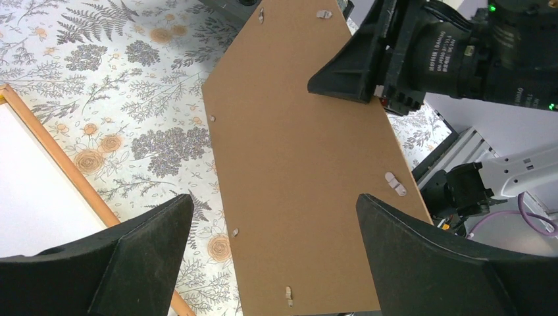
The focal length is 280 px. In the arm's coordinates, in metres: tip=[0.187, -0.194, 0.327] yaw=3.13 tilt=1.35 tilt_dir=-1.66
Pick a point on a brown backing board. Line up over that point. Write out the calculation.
Brown backing board: at (306, 149)
Where the gripper would land: (210, 264)
Offset right in the picture ~ 0.074 m
Offset up in the picture ~ 0.103 m
Picture right, in the arm's axes = (cos(yaw), sin(yaw)) = (cos(3.13), sin(3.13)) = (-1.000, 0.012)
Picture up, in the arm's axes = (-sin(yaw), cos(yaw)) = (-0.012, -1.000)
Move = offset right * picture right + offset up * picture up = 0.074 * (-1.000, 0.012) + 0.103 * (-0.012, -1.000) = (-0.075, -0.102) m
New position = tip + move = (0.187, -0.194) + (-0.075, -0.102) = (0.112, -0.296) m
Length of the move = sqrt((-0.075)**2 + (-0.102)**2) = 0.127 m
Lined up to begin with (within 0.02 m)? 0.127 >= 0.02, so no
